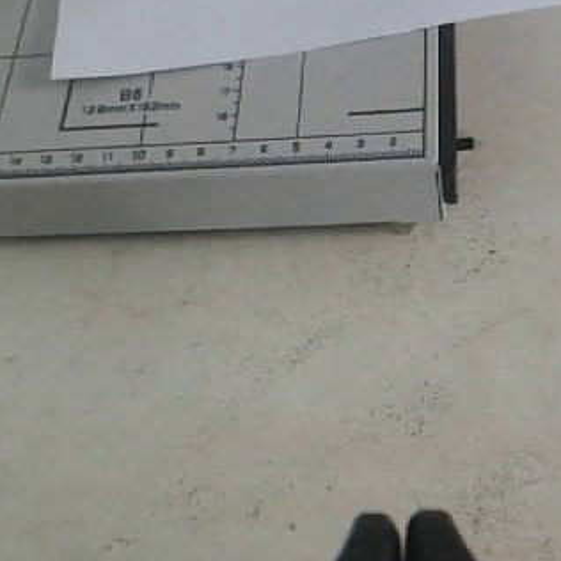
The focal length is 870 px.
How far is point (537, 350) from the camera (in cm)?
27.4
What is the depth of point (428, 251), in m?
0.295
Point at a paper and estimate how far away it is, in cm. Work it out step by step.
Location: (139, 13)
Endpoints: (61, 15), (496, 15)
Span in the image = 496 - 61 = 435 px
Real span: about 15.0 cm
Depth = focal length * real span / span in the image = 870 * 15.0 / 435 = 30.0 cm
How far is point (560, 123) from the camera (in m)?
0.311
